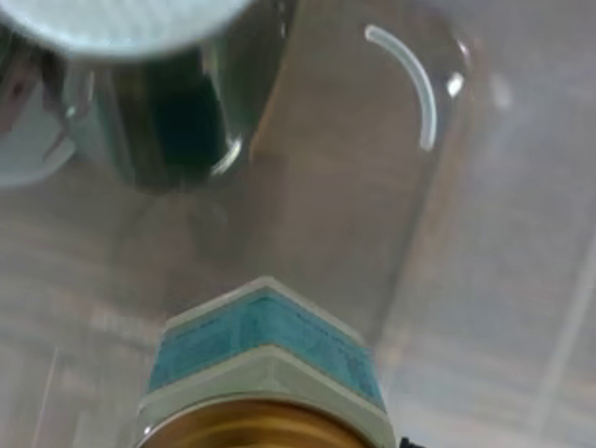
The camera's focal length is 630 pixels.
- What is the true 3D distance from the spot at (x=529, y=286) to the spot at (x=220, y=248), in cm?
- 7.8 cm
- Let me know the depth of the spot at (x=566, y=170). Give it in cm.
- 16.3 cm
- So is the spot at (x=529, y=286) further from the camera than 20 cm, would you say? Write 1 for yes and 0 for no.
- 0
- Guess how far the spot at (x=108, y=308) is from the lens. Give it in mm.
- 156 mm
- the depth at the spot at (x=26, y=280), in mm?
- 154 mm
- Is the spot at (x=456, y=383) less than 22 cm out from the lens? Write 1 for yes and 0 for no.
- 1
